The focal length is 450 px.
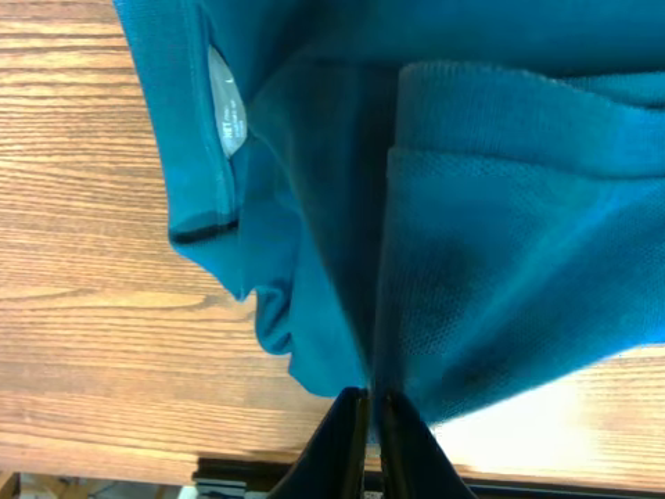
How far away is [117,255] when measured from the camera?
0.294 metres

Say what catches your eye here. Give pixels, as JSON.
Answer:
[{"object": "shirt", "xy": [556, 236]}]

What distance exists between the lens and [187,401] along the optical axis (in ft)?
1.248

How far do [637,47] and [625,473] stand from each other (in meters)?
0.341

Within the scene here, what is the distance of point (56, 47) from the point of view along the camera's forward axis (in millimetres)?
221

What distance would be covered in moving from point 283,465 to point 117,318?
0.203m

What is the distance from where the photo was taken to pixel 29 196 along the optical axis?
278mm

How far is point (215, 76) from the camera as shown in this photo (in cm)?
20.4

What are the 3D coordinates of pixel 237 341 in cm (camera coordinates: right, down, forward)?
(-6.6, 6.5, 32.4)

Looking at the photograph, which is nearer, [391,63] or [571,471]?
[391,63]

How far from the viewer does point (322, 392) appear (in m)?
0.277

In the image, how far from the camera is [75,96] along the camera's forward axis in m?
0.234

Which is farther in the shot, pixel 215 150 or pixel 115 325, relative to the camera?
pixel 115 325

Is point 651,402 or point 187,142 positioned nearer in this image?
point 187,142

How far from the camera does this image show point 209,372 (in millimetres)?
352

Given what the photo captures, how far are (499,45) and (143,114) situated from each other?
172 millimetres

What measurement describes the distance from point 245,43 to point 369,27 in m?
0.052

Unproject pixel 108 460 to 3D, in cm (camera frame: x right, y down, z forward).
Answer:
(-21.9, 20.9, 46.4)
